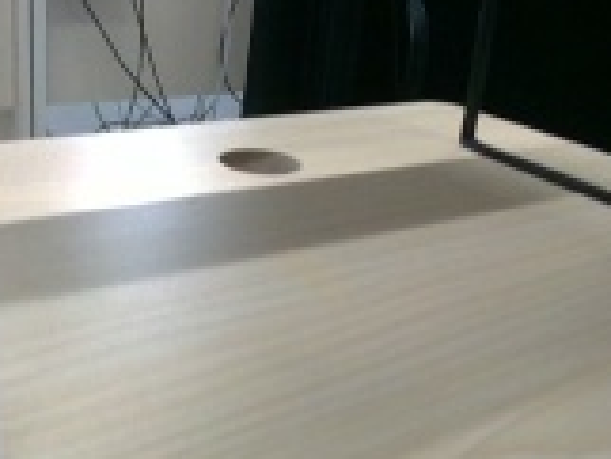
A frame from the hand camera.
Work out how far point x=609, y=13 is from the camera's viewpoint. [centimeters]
about 113.0 centimeters
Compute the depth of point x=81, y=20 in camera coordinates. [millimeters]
about 1515 millimeters
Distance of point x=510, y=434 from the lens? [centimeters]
about 29.9 centimeters
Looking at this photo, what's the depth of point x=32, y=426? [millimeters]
about 264 millimeters
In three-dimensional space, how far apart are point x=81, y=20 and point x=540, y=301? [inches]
about 50.9 inches
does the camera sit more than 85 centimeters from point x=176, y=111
yes
